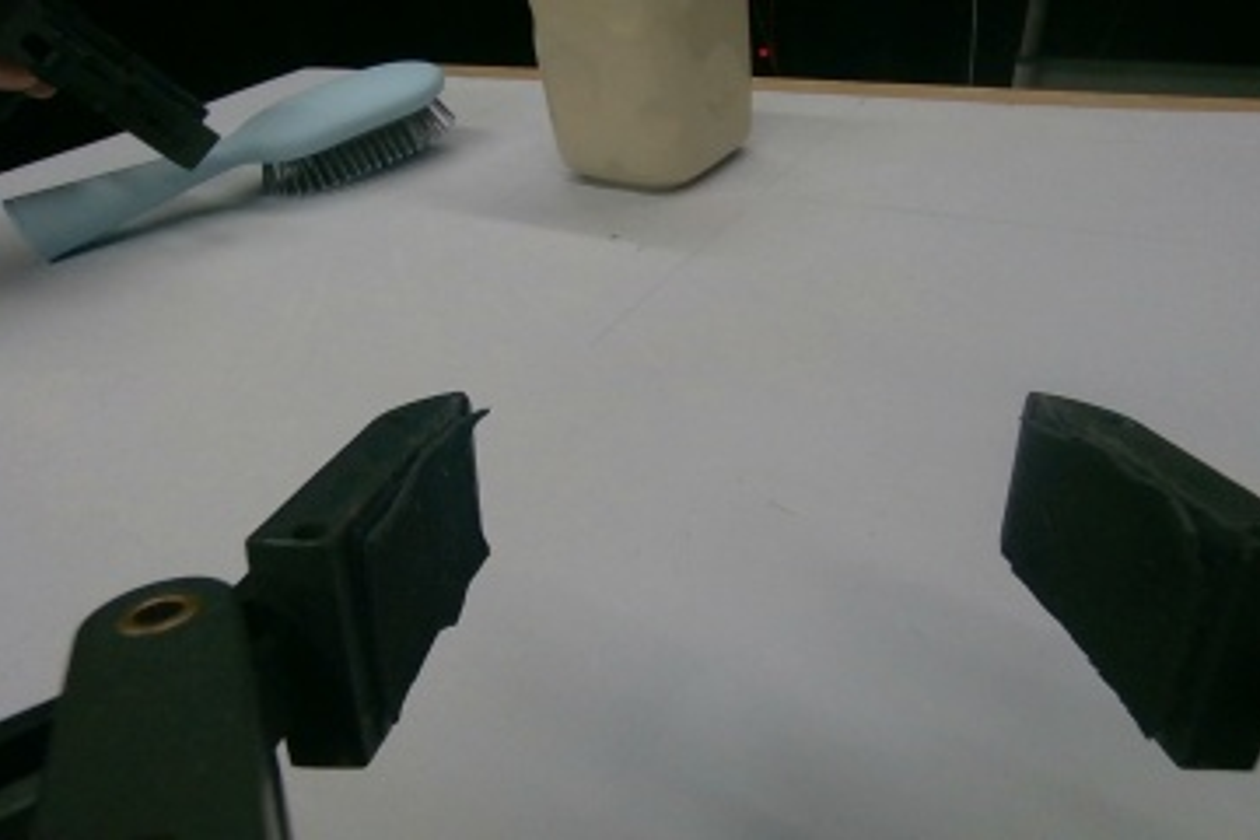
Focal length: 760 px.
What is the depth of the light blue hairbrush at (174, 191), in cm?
36.7
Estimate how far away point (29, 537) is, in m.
0.210
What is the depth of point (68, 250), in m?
0.371
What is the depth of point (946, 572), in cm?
17.0
